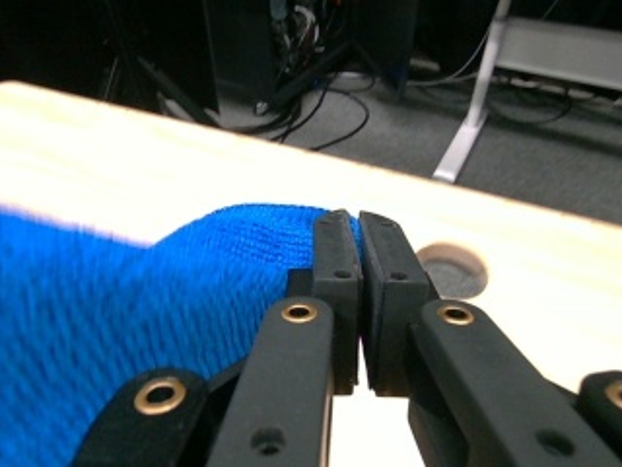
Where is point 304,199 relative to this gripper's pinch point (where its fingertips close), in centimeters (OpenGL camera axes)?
(-1.6, 3.3, -22.1)

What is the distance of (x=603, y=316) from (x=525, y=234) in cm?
7.3

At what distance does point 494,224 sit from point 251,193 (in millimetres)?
186

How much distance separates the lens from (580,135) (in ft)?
4.855

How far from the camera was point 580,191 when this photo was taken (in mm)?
1274

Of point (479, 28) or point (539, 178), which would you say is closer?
point (539, 178)

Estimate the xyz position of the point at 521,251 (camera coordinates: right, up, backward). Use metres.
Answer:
(0.144, -0.013, -0.285)

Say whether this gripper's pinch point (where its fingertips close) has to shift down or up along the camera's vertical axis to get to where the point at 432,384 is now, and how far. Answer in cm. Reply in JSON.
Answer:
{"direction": "down", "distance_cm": 1.8}

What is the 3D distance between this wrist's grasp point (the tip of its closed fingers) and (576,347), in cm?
19.4

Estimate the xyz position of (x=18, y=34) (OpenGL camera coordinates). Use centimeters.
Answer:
(-80.2, 54.7, -116.4)

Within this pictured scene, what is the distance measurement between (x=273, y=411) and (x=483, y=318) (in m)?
0.039

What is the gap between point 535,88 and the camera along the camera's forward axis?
5.583ft

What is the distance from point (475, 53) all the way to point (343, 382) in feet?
6.090

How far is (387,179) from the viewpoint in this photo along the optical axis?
1.131 feet

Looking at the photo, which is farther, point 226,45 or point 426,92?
point 426,92

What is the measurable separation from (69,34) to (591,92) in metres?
1.858

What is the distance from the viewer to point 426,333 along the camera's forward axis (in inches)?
2.68

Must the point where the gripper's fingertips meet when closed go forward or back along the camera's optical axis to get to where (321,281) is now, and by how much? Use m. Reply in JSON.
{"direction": "back", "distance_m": 0.033}

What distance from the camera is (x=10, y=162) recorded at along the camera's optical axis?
0.388 metres

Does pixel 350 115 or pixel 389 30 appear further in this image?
pixel 350 115

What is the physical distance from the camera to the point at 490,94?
169.9 centimetres

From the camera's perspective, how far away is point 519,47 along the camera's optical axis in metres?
1.287

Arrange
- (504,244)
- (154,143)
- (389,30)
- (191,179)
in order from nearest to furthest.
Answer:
(504,244)
(191,179)
(154,143)
(389,30)

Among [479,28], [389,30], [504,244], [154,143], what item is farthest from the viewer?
[479,28]

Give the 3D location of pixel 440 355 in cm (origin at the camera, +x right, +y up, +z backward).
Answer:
(1.9, -1.8, -6.3)

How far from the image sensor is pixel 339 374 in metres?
0.081

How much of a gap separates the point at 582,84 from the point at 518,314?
176.0 centimetres
